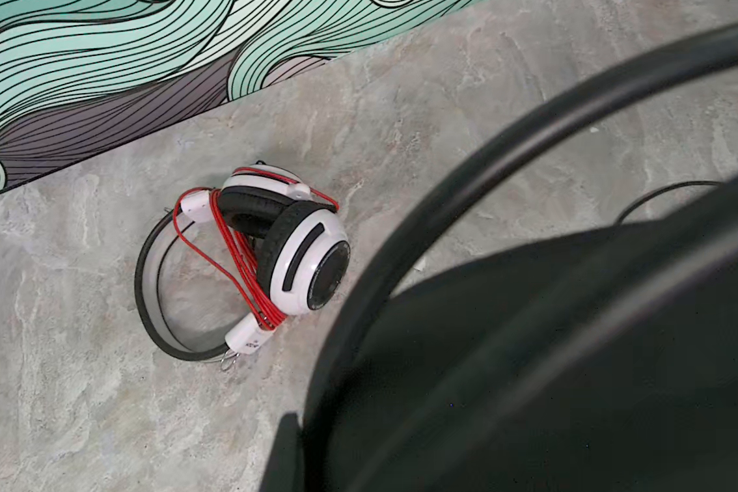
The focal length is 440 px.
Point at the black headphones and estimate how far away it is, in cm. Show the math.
Position in the image: (274, 218)
Edge pixels: (190, 190), (279, 324)
Size in the image = sqrt((279 - 190)^2 + (324 - 190)^2) = 161 px
Physical size: about 16.2 cm
Depth = focal length * physical size / size in the image = 440 * 16.2 / 161 = 44.3 cm
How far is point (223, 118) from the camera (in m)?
0.606
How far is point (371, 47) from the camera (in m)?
0.626
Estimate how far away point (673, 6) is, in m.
0.564
